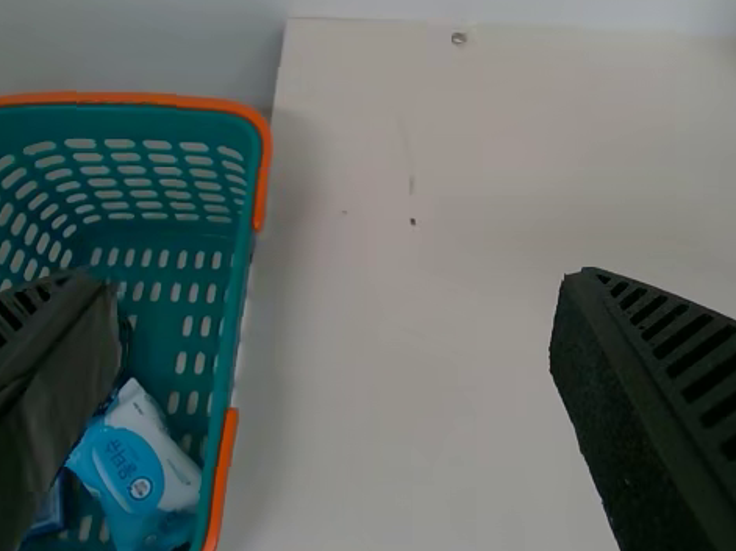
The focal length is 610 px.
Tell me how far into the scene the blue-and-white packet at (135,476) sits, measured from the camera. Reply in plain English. 504 millimetres.
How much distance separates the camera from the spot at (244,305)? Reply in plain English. The camera is 465 millimetres from the spot at (244,305).
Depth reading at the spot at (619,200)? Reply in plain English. Maybe 507 millimetres.
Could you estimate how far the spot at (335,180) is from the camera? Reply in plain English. I'd say 518 millimetres.
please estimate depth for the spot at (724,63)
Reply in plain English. About 566 millimetres from the camera.
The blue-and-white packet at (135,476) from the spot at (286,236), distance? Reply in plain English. I get 229 millimetres.
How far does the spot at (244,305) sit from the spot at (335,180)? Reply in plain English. ~133 millimetres
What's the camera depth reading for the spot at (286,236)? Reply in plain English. Around 497 millimetres.
